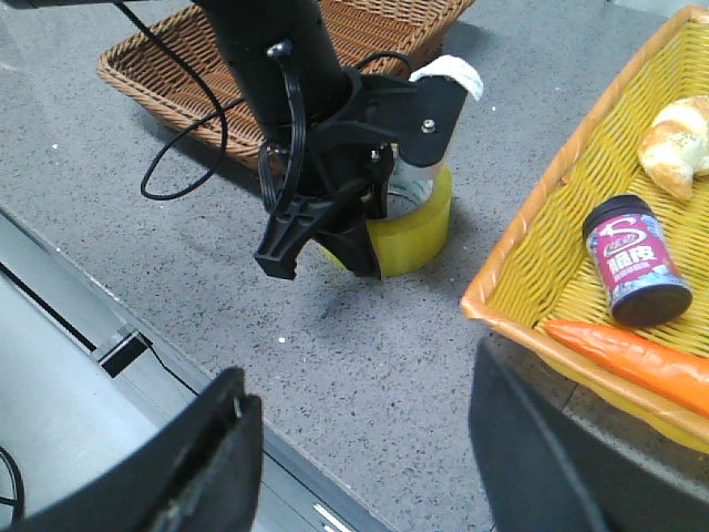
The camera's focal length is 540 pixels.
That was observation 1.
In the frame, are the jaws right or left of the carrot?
left
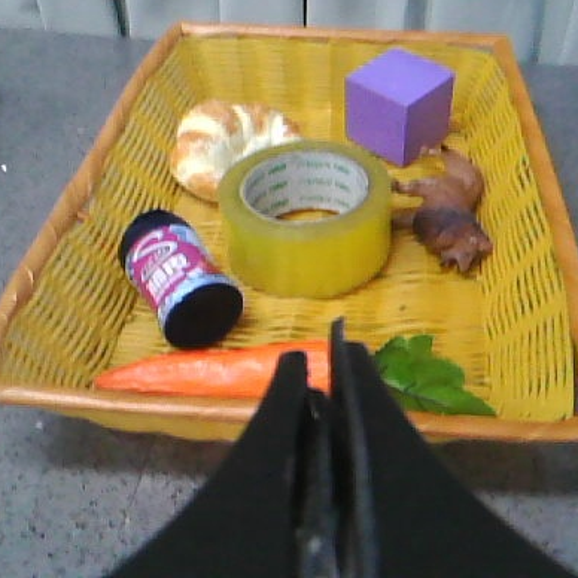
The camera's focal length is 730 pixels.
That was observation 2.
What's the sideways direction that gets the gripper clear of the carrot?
right
